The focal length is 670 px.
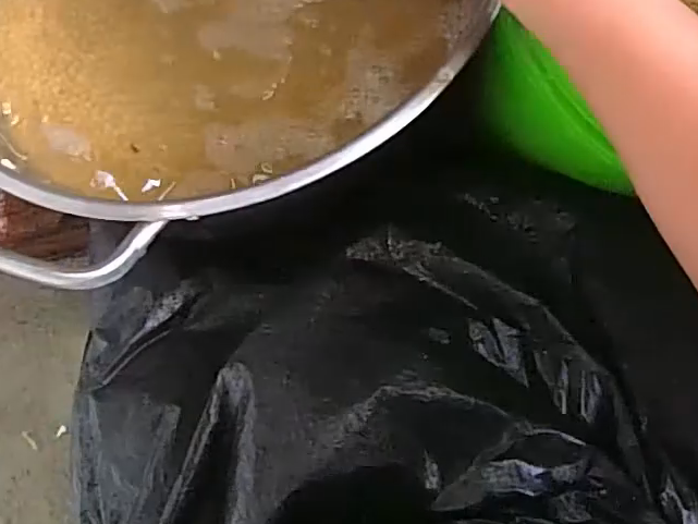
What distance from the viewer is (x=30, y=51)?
1.523 feet

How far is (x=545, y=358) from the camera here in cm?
44.3

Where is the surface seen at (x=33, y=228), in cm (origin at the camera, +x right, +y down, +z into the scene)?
(-35.5, -4.0, 69.8)

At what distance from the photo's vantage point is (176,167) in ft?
1.421

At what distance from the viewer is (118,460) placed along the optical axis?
0.469m

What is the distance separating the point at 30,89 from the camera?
467mm

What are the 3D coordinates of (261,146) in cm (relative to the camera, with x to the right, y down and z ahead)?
(-5.6, -7.5, 42.7)

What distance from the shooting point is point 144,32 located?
444 millimetres

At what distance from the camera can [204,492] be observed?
1.396ft

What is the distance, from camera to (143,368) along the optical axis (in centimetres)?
50.1

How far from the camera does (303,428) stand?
0.398 m
